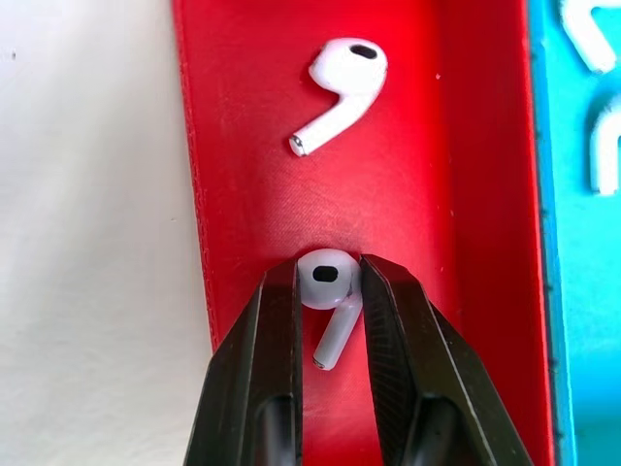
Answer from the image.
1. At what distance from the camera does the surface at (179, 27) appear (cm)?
10.4 cm
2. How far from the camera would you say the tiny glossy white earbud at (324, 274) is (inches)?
3.9 in
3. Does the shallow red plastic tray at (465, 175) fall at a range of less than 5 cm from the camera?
nope
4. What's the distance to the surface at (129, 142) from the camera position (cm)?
10.6 cm
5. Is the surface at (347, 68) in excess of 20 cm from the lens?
nope
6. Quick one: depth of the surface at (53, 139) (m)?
0.104 m
